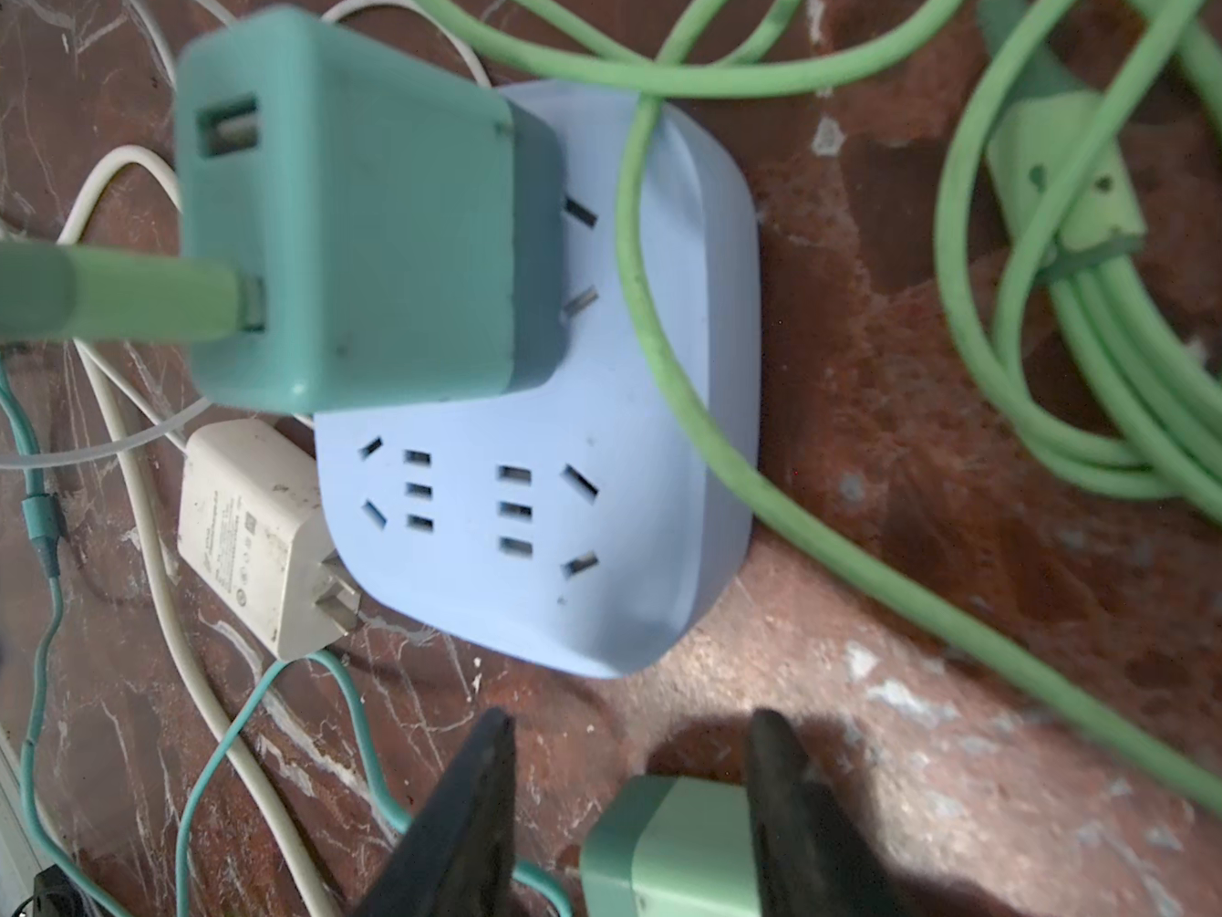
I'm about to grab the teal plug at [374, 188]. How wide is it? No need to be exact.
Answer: 2 inches
